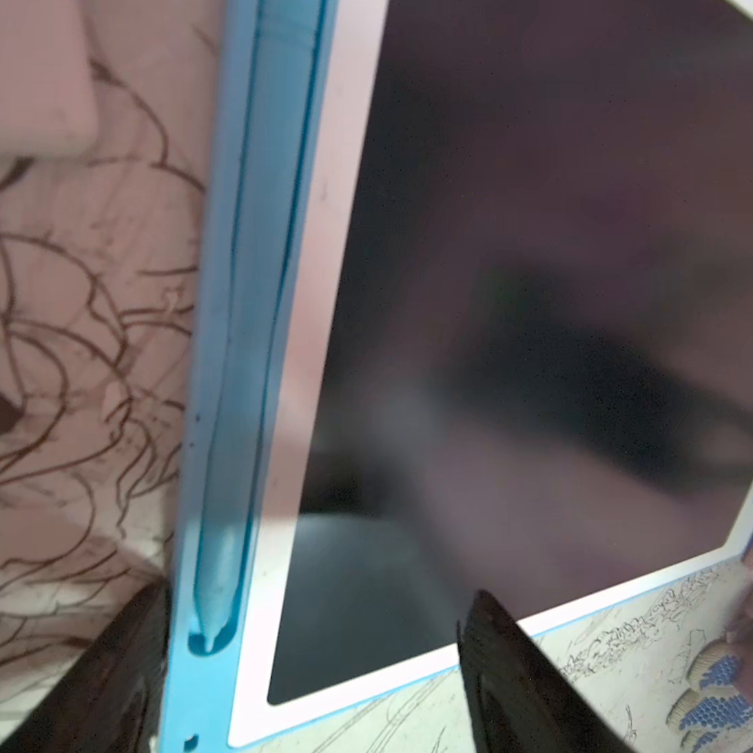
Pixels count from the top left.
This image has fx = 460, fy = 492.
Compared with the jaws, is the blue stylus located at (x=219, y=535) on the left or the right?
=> left
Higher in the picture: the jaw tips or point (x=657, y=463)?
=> point (x=657, y=463)
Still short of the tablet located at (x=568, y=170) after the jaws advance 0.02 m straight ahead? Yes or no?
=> yes
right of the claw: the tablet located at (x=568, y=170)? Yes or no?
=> yes
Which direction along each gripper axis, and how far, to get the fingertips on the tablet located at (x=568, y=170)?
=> 0.051 m to the right, then 0.076 m up, then 0.038 m forward
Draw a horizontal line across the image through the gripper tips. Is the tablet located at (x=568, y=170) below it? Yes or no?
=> no
